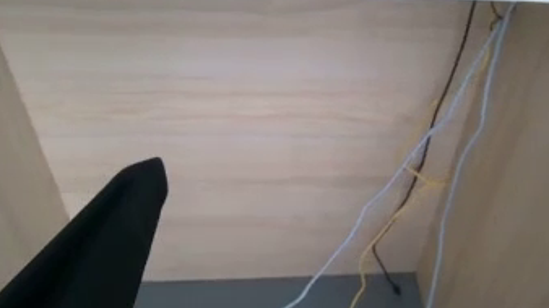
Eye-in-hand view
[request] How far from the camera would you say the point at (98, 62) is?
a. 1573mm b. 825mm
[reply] b.
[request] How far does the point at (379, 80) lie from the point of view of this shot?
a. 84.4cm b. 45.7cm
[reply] a.
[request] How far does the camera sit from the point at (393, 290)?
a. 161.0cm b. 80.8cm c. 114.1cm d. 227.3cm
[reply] c.
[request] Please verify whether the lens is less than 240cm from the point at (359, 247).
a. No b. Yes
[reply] b.
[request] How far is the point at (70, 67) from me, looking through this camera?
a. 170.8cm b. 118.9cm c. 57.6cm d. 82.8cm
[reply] d.
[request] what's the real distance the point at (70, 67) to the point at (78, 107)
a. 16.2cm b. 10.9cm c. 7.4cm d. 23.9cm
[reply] c.
